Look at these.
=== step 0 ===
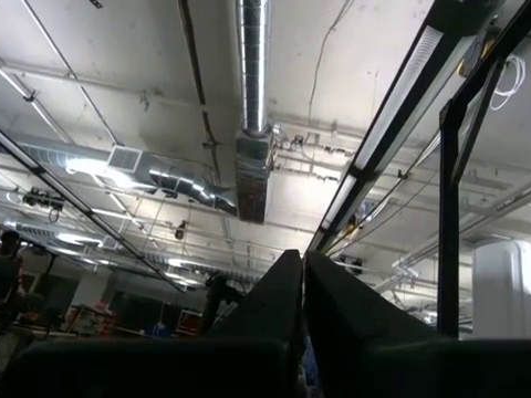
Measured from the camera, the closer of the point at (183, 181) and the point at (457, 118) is the point at (457, 118).
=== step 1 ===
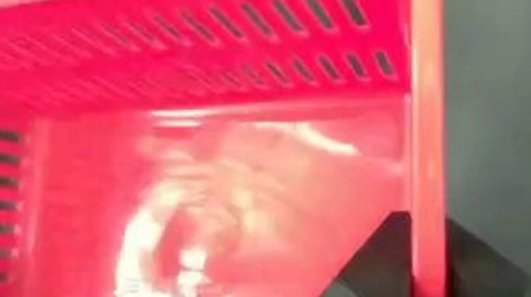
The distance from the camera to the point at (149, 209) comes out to 0.6 ft.
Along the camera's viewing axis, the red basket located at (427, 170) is 0.3 ft out.
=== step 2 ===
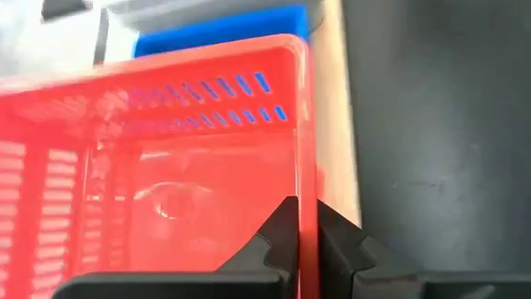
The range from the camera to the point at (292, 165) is 0.5 ft.
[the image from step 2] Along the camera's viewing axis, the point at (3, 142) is 0.5 ft out.
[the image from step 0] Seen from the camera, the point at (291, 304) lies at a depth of 0.2 ft.
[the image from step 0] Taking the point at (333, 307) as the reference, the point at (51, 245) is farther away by 16.8 ft.
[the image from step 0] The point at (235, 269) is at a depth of 18.4 ft.
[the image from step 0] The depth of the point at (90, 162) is 11.3 ft.
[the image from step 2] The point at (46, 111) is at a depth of 0.5 ft.
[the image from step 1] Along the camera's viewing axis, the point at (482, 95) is 0.5 ft out.
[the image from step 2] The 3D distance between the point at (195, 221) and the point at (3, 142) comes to 0.4 ft.
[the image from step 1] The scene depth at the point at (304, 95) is 0.5 ft.
